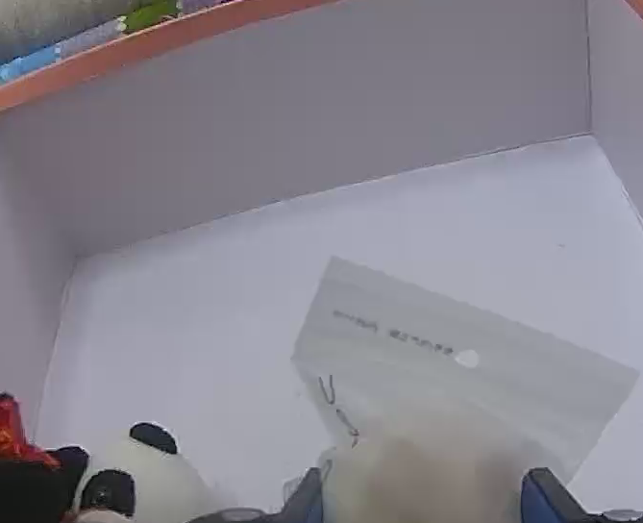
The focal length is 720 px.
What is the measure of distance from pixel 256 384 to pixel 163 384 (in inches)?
1.86

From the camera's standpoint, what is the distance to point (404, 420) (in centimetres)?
13.5

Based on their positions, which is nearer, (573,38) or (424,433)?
(424,433)

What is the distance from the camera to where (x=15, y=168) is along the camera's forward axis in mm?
352

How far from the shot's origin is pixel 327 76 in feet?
1.09

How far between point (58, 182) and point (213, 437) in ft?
0.54

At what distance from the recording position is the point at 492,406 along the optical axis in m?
0.14

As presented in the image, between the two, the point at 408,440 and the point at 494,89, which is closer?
the point at 408,440

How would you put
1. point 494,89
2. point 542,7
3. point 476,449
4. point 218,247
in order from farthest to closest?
point 218,247 → point 494,89 → point 542,7 → point 476,449

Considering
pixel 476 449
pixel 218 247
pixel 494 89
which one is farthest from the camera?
pixel 218 247

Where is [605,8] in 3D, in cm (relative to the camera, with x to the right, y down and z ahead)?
(12.1, -11.4, 28.2)

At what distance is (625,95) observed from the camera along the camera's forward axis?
289 millimetres

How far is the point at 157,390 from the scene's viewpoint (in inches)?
12.61

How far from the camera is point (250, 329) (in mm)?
330

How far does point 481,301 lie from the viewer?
0.30 m

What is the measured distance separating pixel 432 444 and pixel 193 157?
0.860 ft

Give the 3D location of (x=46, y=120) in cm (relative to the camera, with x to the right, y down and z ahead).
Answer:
(-14.0, -7.2, 33.8)

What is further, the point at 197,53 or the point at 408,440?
the point at 197,53

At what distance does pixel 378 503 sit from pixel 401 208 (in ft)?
0.81

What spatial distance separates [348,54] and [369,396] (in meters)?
0.22

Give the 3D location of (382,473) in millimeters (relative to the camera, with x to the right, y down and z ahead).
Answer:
(11, 38, 126)

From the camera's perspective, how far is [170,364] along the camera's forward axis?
0.33m

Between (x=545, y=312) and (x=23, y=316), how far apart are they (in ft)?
0.82
